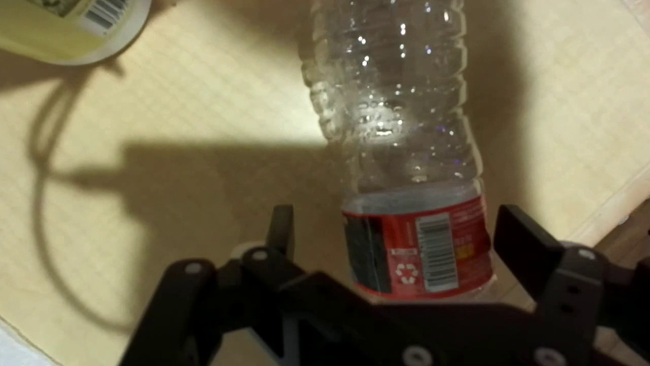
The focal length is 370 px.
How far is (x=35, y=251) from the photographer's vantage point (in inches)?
8.28

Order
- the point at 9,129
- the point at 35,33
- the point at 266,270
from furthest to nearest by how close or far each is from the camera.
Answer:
the point at 9,129, the point at 35,33, the point at 266,270

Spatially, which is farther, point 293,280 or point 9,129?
point 9,129

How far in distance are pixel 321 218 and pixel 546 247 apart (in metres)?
0.117

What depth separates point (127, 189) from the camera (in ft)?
0.684

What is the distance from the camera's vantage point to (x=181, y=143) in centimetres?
20.7

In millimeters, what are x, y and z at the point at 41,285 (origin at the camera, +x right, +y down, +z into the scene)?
(-160, 58, 212)

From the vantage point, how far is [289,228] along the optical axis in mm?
135

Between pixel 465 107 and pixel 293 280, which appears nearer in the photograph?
pixel 293 280

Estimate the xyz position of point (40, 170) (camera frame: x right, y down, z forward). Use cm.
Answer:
(-15.5, -0.7, 20.5)

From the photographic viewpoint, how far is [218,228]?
21.3 cm

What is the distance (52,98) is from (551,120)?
0.275 m

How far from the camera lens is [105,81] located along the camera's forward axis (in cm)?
20.1

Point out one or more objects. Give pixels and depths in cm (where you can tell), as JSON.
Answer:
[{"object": "clear ribbed plastic bottle", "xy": [396, 147]}, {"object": "light wooden table", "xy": [227, 96], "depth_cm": 20.4}]

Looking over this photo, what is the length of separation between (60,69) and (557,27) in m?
0.269

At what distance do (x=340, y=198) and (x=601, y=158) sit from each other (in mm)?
153

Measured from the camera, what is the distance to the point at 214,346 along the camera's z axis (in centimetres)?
11.0

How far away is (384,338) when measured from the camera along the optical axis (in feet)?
0.242
